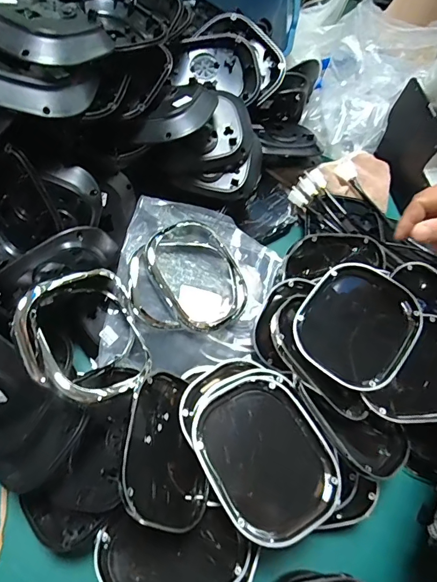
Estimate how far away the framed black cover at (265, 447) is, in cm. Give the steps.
Endpoints: (209, 388), (304, 538)
Actual size ≈ 17.4 cm
Apparent size = √((304 - 209)² + (538 - 388)²) = 178 px
Focal length ≈ 400 px
Depth = focal length × actual size / apparent size = 400 × 17.4 / 178 = 39.1 cm
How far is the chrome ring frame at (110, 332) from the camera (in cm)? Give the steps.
Endpoints: (55, 279), (103, 402)
Actual size ≈ 14.1 cm
Apparent size = √((103 - 55)² + (402 - 279)²) = 132 px
Depth = focal length × actual size / apparent size = 400 × 14.1 / 132 = 42.7 cm
